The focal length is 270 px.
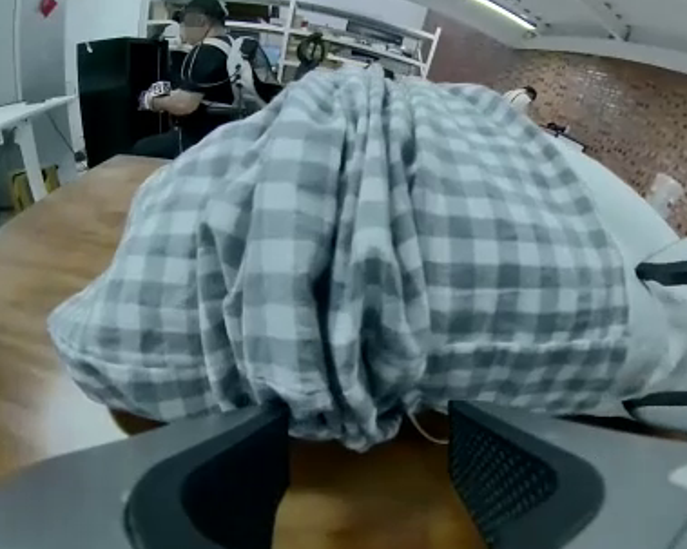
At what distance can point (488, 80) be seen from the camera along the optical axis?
153.95 inches

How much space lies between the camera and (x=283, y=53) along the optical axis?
2.754 metres

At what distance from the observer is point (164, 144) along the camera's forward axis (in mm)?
1215

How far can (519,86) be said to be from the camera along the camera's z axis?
3.313 m

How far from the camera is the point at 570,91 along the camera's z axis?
8.258 feet

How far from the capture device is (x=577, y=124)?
97.77 inches
